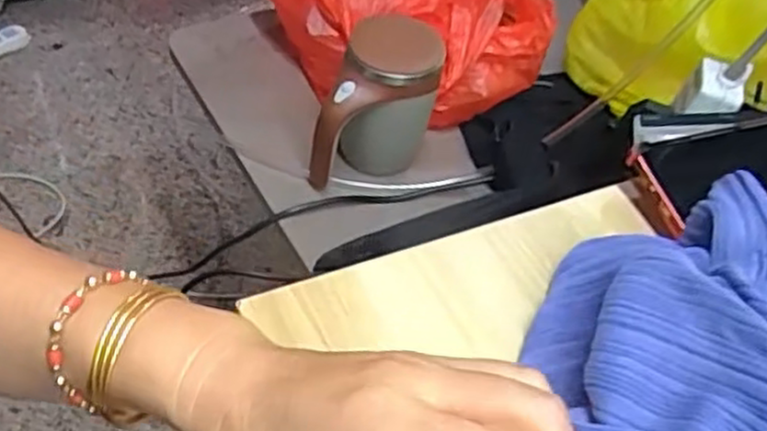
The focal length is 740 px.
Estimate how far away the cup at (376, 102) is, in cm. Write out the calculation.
Edge pixels: (375, 15), (322, 190)
True size ≈ 17.6 cm
Size in pixels = √((375 - 322)² + (190 - 15)²) = 183 px
Distance from the camera = focal length × true size / size in pixels = 740 × 17.6 / 183 = 71.2 cm
